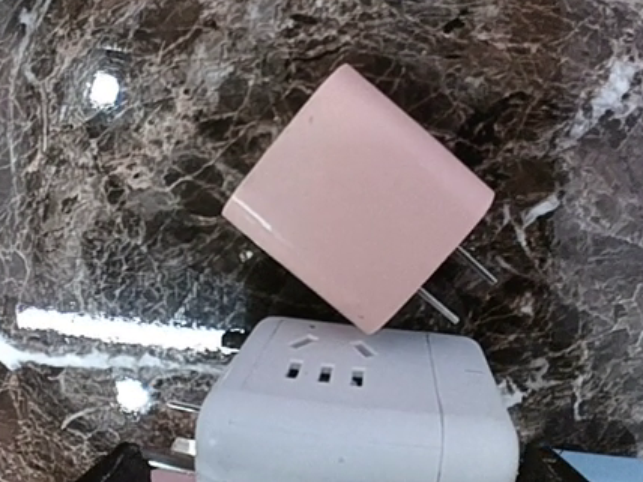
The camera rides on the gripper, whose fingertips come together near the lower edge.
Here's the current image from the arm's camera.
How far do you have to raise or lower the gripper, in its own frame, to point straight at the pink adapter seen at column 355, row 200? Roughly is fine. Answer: Shift 5 cm up.
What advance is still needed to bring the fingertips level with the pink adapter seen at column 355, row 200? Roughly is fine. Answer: The pink adapter seen at column 355, row 200 is 3 cm ahead.
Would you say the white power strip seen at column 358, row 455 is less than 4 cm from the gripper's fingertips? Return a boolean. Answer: True
